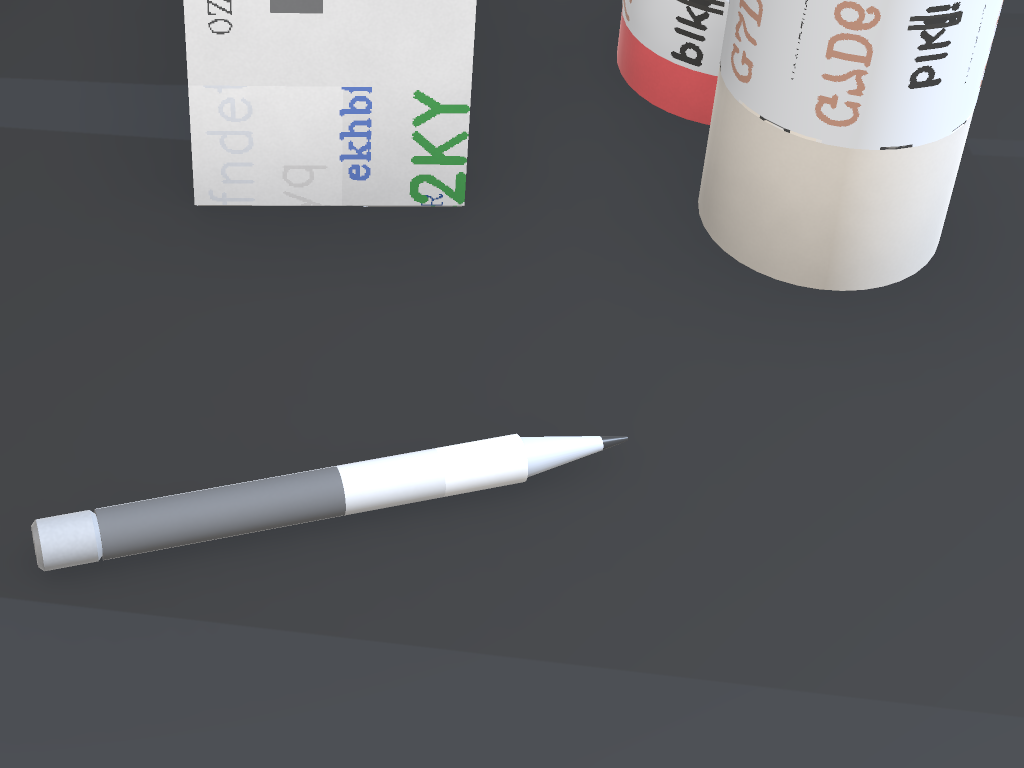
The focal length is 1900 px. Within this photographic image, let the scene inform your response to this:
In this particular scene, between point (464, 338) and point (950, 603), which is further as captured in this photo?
point (464, 338)

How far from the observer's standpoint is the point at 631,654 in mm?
359

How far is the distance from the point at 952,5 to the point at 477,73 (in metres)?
0.150

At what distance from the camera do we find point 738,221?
44.9 cm

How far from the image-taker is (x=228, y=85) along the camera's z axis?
43.5 centimetres

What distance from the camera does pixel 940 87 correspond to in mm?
416

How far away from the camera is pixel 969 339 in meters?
0.438

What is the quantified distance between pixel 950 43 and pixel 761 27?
0.041m

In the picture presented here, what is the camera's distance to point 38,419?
39.7cm

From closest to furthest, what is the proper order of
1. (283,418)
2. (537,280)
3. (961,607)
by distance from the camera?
(961,607) < (283,418) < (537,280)

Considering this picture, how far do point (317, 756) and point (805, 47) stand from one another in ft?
0.608

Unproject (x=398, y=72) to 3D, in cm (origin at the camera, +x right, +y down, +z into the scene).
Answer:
(-2.6, -7.2, 43.7)

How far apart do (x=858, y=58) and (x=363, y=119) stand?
4.54 inches

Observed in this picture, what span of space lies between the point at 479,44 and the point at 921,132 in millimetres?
146

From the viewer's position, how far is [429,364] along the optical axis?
419 mm

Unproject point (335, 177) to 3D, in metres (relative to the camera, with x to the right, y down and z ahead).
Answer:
(-0.042, -0.049, 0.454)

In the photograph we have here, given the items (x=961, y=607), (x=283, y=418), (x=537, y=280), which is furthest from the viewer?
(x=537, y=280)

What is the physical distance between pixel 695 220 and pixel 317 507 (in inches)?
5.51

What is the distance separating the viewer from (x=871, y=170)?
426mm

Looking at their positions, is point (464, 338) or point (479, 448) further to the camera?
point (464, 338)

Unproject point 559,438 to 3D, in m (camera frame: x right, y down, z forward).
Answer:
(0.010, 0.011, 0.391)

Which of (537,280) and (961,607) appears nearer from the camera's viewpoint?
(961,607)

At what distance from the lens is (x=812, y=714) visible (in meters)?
0.351
